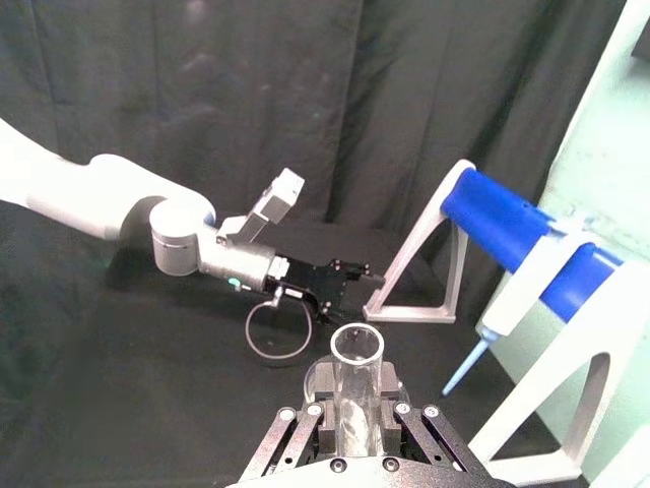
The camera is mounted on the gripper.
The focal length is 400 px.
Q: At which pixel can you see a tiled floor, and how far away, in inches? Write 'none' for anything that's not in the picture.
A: none
Q: Find a tube. Give the pixel, then the depth in inches. Write 'none' for anything that's not in the picture.
A: <356, 403>, 6.1 inches
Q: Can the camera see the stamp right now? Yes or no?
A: no
Q: From the camera, how far is pixel <80, 136>?
A: Looks like 32.5 inches.
